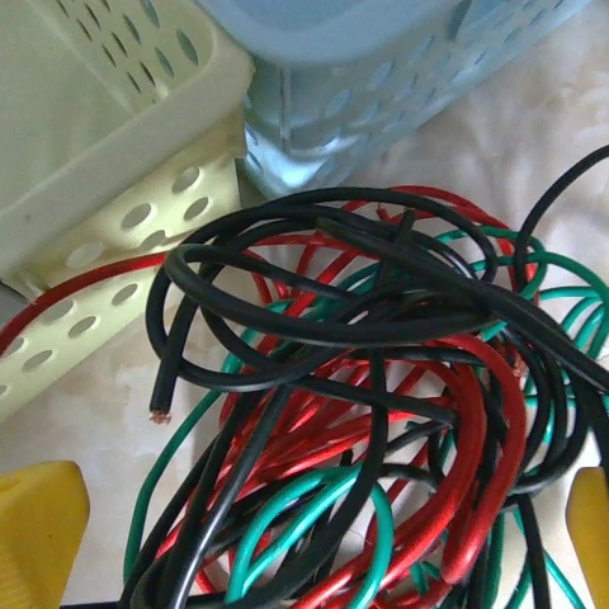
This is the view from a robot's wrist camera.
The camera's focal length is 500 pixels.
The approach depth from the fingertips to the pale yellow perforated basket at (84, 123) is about 12.5cm.
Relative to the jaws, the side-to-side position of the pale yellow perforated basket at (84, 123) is 9.0cm left.
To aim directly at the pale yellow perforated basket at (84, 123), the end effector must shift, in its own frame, up.
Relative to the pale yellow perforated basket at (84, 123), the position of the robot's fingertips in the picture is lower.
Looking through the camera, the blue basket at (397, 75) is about 13.7cm away.
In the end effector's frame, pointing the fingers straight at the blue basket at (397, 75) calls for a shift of 1.9cm right and 7.0cm up.
